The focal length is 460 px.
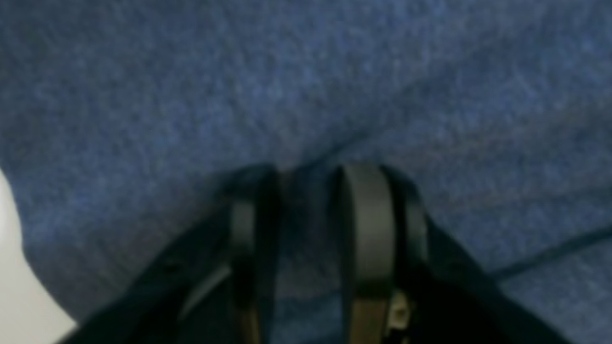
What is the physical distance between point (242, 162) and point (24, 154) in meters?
0.05

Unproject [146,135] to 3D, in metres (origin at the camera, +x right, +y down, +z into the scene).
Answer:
(-0.036, -0.008, 0.107)

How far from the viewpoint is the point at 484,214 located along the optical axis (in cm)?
11.5

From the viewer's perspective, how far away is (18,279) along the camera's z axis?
122 mm

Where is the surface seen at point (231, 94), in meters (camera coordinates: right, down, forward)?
(-0.016, -0.017, 0.106)

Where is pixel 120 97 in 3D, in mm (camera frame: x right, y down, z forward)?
(-41, -16, 106)

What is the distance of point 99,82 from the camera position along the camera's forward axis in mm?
105

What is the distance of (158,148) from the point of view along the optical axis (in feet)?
0.35

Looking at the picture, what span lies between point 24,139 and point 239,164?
48 millimetres

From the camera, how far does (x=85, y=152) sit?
0.354 ft

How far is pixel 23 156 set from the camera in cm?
10.8

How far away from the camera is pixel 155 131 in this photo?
107 millimetres

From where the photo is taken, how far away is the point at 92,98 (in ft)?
0.35

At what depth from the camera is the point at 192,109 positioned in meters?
0.11
